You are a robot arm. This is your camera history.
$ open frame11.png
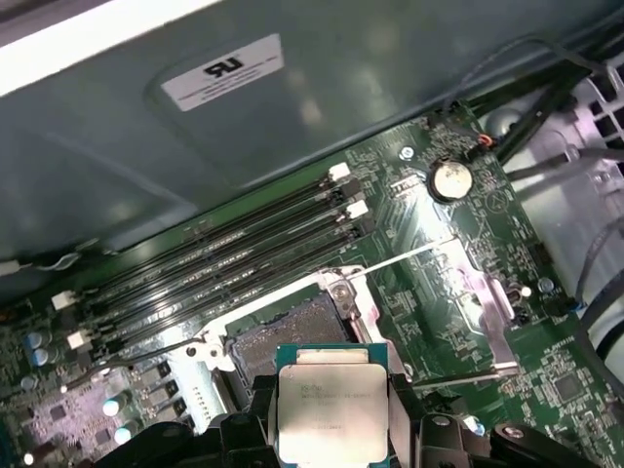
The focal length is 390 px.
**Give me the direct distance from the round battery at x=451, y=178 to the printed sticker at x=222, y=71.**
Approx. 14.3 centimetres.

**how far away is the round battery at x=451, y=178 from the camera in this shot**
Approx. 20.1 centimetres.

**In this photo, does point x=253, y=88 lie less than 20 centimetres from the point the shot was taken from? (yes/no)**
Yes.

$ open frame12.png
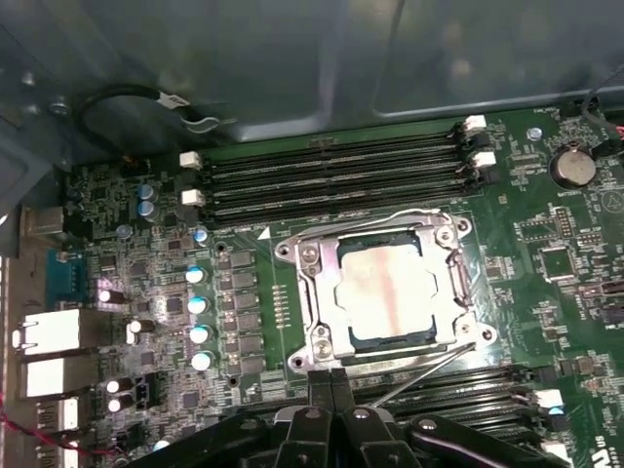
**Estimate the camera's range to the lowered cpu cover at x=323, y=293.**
Approx. 19.0 centimetres.

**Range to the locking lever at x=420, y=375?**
Approx. 18.5 centimetres.

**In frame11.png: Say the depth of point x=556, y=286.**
Approx. 20.3 centimetres.

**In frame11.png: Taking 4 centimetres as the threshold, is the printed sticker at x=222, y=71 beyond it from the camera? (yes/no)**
Yes.

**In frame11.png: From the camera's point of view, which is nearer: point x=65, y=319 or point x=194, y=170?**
Point x=194, y=170.

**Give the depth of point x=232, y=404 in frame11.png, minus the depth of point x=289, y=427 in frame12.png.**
8.3 centimetres.

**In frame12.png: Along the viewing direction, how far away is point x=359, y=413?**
Approx. 11.4 centimetres.

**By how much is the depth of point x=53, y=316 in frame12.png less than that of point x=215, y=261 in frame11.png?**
3.7 centimetres.

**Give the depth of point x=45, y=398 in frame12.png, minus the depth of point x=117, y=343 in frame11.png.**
-2.9 centimetres.

